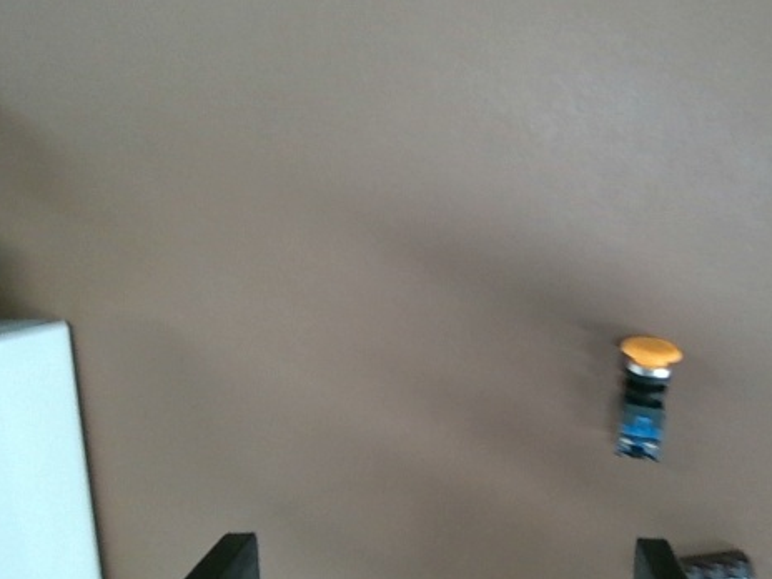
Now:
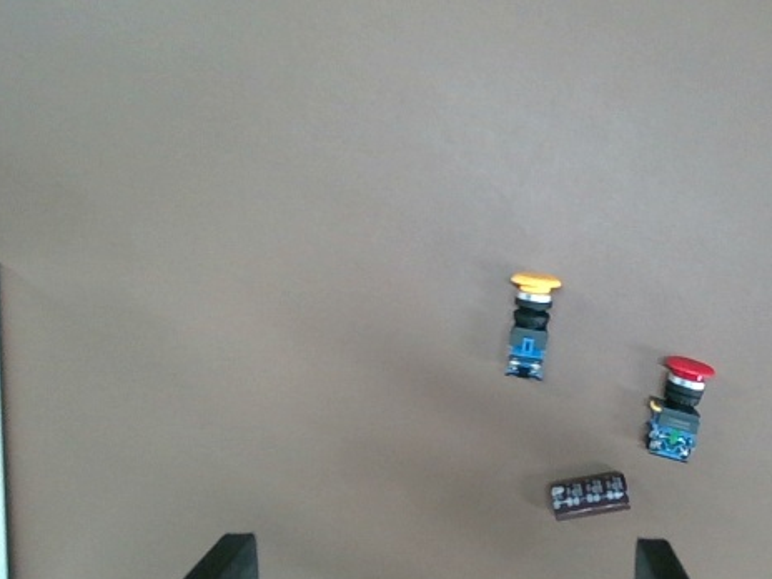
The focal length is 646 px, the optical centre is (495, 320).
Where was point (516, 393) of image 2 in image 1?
[625, 465]
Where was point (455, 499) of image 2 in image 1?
[556, 574]
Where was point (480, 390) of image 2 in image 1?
[583, 461]
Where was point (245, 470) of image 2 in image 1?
[332, 538]
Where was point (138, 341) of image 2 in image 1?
[215, 406]
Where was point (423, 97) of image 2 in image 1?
[514, 135]
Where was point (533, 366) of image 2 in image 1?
[648, 446]
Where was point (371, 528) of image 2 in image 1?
out of view
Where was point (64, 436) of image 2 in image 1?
[147, 500]
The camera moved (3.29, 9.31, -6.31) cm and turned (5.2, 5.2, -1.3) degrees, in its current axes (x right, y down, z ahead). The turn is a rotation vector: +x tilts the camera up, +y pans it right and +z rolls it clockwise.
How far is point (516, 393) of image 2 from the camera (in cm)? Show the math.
Same point in image 1: (625, 465)
Lens distortion: small
Without the rotation = (625, 465) rotated by (-5.2, -5.2, 1.3) degrees = (563, 528)
Parallax in y = 528 - 393 = 135 px
Pixels from centre = 528 - 320 = 208 px
Depth = (focal length · move down - pixels from centre · move ahead) / parallax = (646 · 9.31 - 208 · (-6.31)) / 135 = (6014.26 - (-1312.48)) / 135 = 7326.74 / 135 = 54.3 cm
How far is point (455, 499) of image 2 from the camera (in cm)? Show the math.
Same point in image 1: (556, 574)
Lens distortion: small
Without the rotation = (556, 574) rotated by (-5.2, -5.2, 1.3) degrees = (492, 644)
Parallax in y = 644 - 499 = 145 px
Pixels from centre = 644 - 320 = 324 px
Depth = (focal length · move down - pixels from centre · move ahead) / parallax = (646 · 9.31 - 324 · (-6.31)) / 145 = (6014.26 - (-2044.44)) / 145 = 8058.7 / 145 = 55.6 cm
